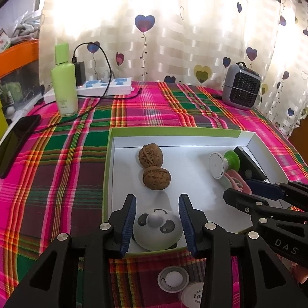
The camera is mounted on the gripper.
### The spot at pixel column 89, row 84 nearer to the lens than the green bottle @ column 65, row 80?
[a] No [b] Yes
a

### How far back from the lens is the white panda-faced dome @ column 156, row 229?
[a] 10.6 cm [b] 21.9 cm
a

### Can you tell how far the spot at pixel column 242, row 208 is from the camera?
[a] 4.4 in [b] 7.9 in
a

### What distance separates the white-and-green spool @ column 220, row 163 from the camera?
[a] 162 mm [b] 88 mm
a

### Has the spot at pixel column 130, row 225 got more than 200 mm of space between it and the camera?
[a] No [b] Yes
a

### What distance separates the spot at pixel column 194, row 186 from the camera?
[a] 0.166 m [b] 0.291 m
a

